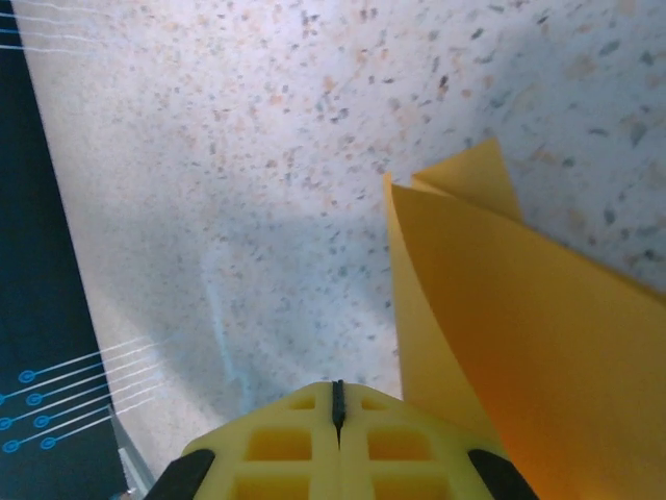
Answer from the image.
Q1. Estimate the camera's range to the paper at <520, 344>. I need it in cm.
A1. 8.0 cm

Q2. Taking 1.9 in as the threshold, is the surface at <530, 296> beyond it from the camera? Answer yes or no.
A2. yes

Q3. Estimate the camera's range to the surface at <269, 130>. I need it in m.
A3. 0.136 m

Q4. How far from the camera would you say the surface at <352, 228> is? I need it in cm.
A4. 11.6 cm

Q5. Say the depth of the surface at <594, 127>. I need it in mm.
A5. 66 mm

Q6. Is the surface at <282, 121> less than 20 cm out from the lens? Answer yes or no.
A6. yes

